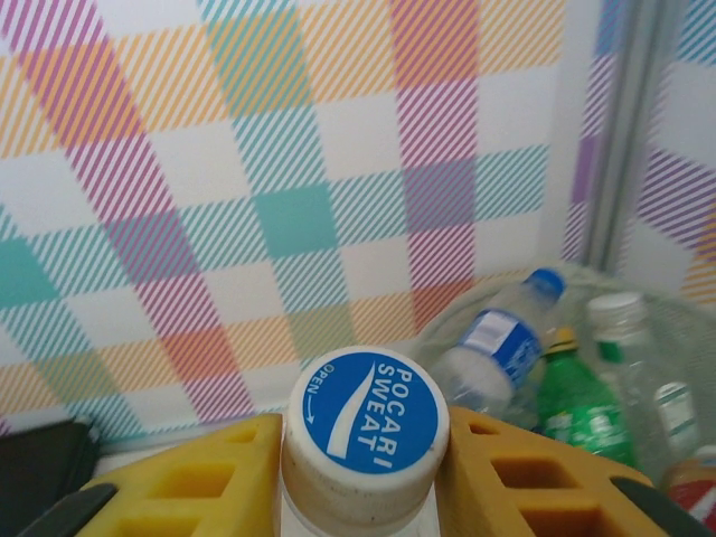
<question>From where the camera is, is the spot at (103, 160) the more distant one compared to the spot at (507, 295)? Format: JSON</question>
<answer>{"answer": true}</answer>
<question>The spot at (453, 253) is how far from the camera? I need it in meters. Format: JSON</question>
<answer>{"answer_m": 0.581}</answer>
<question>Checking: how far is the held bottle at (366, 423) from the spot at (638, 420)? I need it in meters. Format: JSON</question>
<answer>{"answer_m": 0.372}</answer>
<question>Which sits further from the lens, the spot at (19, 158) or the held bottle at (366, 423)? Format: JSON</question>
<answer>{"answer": "spot at (19, 158)"}</answer>
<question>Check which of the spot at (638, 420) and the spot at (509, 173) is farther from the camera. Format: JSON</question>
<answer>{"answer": "spot at (509, 173)"}</answer>
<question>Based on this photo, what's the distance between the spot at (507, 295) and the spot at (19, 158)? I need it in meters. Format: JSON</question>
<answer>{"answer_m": 0.494}</answer>
